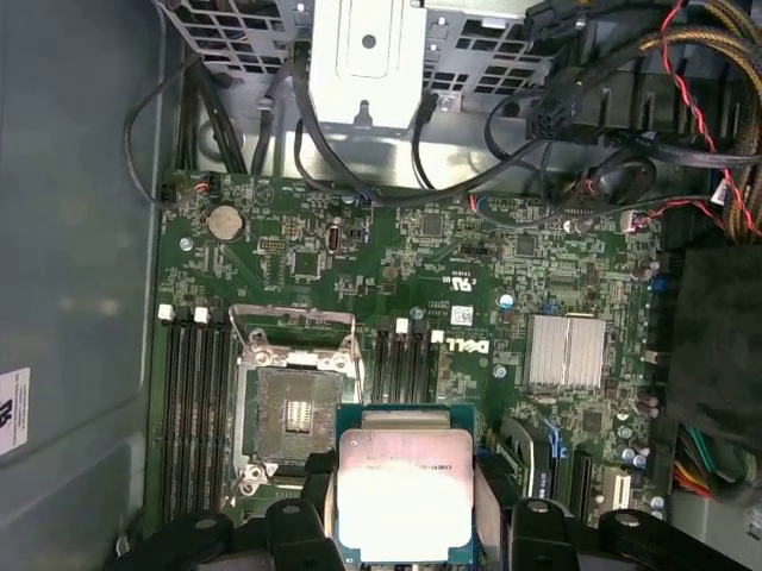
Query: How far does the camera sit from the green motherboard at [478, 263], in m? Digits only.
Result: 0.290
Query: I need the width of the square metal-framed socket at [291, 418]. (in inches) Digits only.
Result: 3.0
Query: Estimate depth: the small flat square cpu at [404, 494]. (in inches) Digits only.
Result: 5.8
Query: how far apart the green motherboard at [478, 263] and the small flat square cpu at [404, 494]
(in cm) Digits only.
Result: 17.2
